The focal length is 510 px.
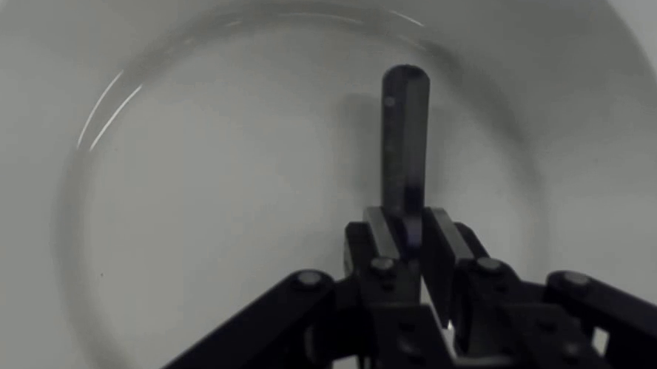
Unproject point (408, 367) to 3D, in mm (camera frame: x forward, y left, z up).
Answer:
(85, -13, -30)

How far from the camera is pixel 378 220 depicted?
155mm

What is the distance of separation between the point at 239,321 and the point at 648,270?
15.4 cm

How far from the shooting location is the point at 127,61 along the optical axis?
0.18 metres

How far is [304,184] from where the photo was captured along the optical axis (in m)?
0.19

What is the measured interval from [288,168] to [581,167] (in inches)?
4.11

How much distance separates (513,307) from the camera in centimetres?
10.5

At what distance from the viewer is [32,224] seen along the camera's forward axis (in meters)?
0.18

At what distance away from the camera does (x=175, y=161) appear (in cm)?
18.7

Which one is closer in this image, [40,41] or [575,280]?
[575,280]

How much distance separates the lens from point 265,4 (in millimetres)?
180

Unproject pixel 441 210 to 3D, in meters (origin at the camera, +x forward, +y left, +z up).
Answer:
(0.165, -0.036, -0.008)

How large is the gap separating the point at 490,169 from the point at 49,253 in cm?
16.8

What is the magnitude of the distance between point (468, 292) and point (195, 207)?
0.11m

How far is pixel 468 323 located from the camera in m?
0.13

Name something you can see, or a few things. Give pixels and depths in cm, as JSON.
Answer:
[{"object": "round white plate", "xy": [7, 181], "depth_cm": 17.6}, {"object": "dark handle", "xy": [405, 137], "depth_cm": 16.8}]

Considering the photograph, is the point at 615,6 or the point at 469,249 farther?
the point at 615,6

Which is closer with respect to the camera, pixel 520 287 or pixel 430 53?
pixel 520 287
